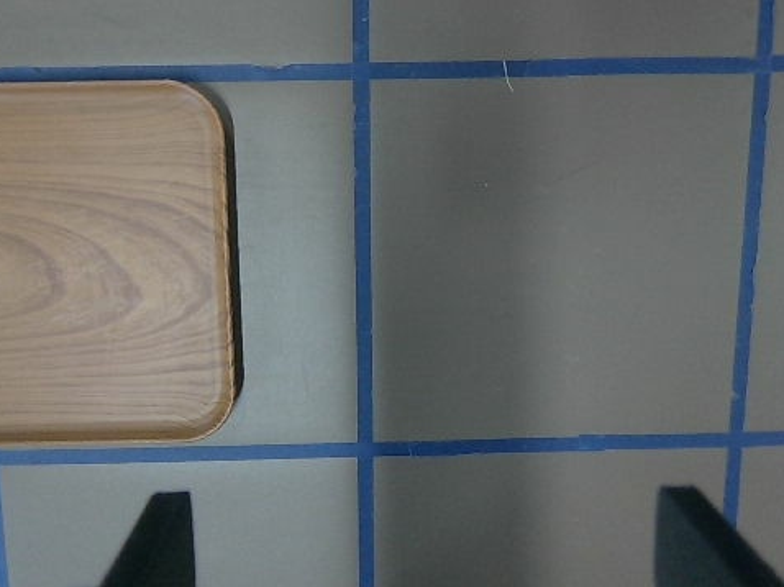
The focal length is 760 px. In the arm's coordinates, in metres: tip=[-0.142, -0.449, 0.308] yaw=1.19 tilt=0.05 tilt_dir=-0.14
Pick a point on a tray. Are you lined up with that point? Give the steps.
Tray: at (33, 253)
Spot straight below the gripper: (374, 251)
Error right in the image ≈ -0.210 m
Error up in the image ≈ 0.001 m
Image right, in the arm's axes = (cos(yaw), sin(yaw)) = (cos(1.19), sin(1.19)) = (0.372, 0.928)
Image up, in the arm's axes = (-sin(yaw), cos(yaw)) = (-0.928, 0.372)
Move = error right × image right + error up × image up = -0.210 × (0.372, 0.928) + 0.001 × (-0.928, 0.372) = (-0.079, -0.195) m
Target = tip + move = (-0.142, -0.449) + (-0.079, -0.195) = (-0.221, -0.644) m
Distance to move = √((-0.079)² + (-0.195)²) = 0.210 m
Lined up (within 0.02 m)? 0.210 ≥ 0.02, so no
